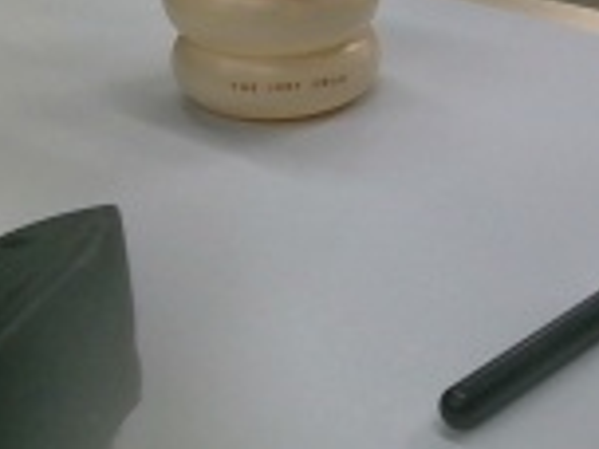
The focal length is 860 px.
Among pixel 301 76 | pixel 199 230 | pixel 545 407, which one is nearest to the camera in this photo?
pixel 545 407

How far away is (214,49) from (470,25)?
0.190m

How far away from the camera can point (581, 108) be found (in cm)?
40.5

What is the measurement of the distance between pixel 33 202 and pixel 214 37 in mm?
103

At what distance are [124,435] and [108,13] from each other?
0.377 meters

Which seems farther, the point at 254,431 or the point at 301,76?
the point at 301,76

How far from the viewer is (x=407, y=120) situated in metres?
0.406

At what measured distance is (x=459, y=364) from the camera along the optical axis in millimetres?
258

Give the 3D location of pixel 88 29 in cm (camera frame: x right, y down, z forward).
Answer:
(-12.3, -11.8, 54.4)

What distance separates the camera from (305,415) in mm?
248

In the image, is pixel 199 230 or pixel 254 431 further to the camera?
pixel 199 230

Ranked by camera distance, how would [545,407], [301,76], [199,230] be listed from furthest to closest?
1. [301,76]
2. [199,230]
3. [545,407]

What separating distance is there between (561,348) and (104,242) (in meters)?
0.191

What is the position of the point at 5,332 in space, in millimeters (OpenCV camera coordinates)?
(-22, 8, 73)

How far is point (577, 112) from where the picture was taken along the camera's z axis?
0.402 meters

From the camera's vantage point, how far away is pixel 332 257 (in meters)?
0.313

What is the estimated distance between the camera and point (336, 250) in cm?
31.7

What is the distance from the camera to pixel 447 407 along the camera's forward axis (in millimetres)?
233

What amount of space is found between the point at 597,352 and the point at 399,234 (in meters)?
0.093

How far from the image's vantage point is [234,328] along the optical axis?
0.284 metres

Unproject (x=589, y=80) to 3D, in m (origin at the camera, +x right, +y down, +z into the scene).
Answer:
(0.153, -0.076, 0.433)

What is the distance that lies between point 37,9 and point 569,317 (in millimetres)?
438
